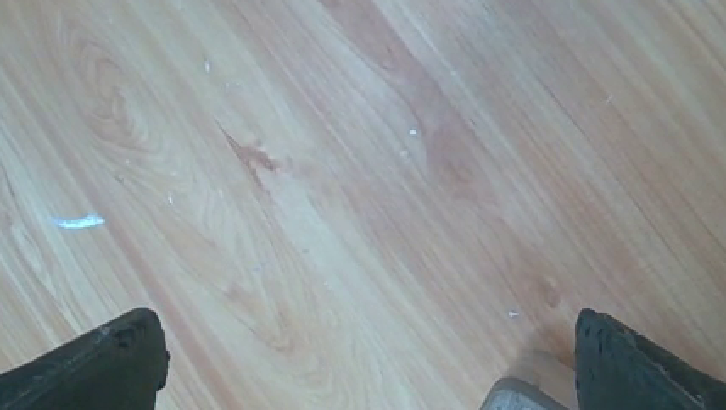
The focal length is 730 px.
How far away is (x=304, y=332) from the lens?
262 mm

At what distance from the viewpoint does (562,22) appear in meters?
0.199

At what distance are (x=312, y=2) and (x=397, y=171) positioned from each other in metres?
0.061

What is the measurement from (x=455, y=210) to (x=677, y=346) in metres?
0.075

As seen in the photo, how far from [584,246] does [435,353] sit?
6.2 cm

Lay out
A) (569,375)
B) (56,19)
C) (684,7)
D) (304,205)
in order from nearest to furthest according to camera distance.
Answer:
(684,7)
(569,375)
(304,205)
(56,19)

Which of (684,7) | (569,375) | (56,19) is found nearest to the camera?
(684,7)

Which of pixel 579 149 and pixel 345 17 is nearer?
pixel 579 149

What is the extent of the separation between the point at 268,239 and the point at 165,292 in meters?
0.059

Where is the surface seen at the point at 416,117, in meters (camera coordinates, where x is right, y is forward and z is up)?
(0.017, 0.225, 0.027)

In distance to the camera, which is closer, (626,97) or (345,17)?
(626,97)

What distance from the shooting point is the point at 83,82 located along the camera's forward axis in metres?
0.294

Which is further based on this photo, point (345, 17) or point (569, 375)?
point (345, 17)

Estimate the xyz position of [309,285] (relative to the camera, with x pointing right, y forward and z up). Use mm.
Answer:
(-18, 257, -29)

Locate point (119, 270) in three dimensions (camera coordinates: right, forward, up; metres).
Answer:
(-0.101, 0.305, -0.027)

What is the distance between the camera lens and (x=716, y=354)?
19.3 cm

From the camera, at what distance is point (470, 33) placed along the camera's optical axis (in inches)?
8.36

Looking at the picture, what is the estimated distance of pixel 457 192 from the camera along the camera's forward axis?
0.223m

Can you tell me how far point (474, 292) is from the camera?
0.226 meters

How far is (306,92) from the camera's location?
24.3cm

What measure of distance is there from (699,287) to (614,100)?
55 millimetres

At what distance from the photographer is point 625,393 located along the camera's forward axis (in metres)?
0.109
